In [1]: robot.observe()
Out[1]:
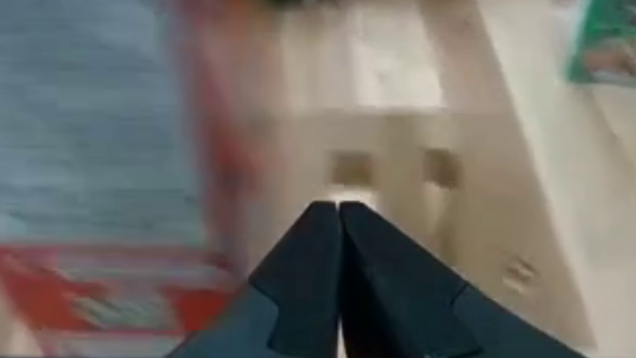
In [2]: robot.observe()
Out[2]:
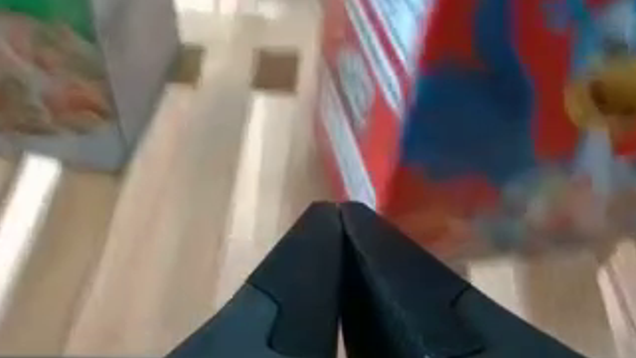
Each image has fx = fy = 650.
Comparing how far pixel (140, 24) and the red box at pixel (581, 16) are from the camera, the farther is pixel (140, 24).
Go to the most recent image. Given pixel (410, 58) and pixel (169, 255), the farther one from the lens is pixel (169, 255).
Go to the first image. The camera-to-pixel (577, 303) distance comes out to 13.3 inches.
